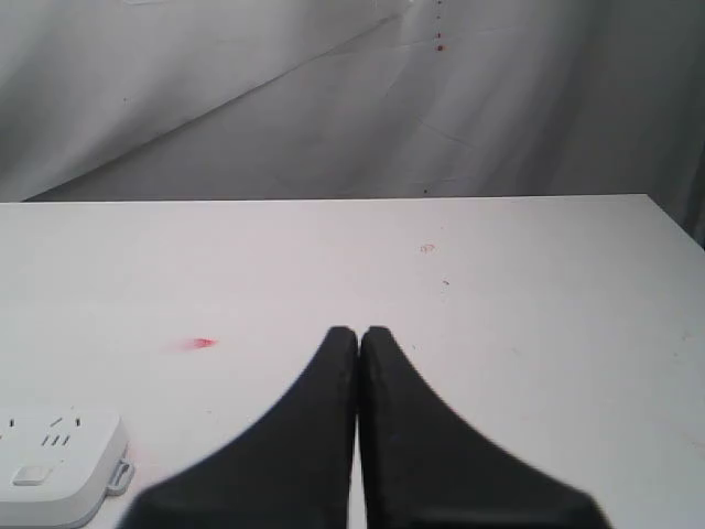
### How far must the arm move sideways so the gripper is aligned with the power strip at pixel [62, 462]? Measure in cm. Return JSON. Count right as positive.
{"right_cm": -16.3}

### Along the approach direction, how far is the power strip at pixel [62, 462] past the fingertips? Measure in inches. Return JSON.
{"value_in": 5.8}

